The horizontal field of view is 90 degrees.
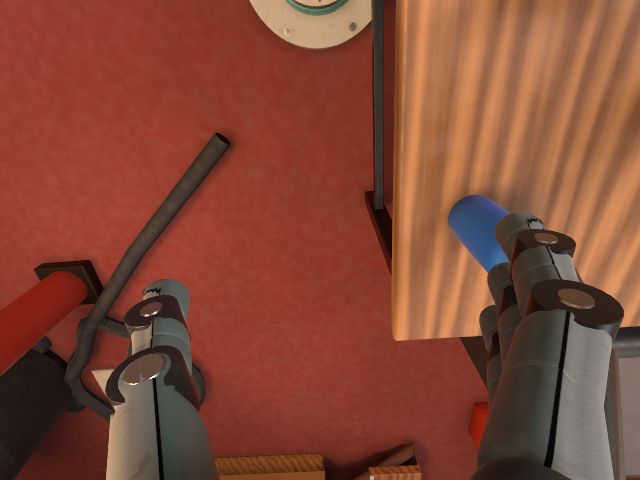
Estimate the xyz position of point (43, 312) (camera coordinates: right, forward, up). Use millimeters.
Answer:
(-1111, 1273, -291)

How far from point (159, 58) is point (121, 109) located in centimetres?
24.8

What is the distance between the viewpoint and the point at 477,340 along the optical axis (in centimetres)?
124.4

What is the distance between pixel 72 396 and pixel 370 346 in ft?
5.685

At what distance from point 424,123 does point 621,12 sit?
27.6 centimetres

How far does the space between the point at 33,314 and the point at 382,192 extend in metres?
1.421

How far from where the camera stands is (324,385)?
1.872 m

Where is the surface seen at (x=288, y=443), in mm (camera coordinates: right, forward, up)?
(-211, 2127, -1366)

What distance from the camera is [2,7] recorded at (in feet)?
3.481

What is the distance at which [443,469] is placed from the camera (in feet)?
7.389

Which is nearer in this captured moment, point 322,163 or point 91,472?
point 322,163

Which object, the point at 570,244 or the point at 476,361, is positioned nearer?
the point at 570,244

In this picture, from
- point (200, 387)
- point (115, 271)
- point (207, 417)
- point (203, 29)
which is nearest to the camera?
point (203, 29)

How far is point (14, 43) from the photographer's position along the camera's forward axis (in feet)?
3.632

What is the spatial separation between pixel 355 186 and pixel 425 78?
34.47 inches

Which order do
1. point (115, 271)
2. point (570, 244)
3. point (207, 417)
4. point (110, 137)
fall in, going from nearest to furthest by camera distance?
1. point (570, 244)
2. point (110, 137)
3. point (115, 271)
4. point (207, 417)

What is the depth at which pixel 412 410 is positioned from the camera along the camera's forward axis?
6.458 ft

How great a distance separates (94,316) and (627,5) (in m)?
1.980

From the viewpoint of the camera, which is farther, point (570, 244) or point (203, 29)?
point (203, 29)

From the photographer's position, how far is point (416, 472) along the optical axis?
189.7 cm

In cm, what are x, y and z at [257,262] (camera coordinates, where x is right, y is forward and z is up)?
(-29.5, 149.8, -10.6)

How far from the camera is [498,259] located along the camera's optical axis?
0.400m

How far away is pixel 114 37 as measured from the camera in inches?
43.20
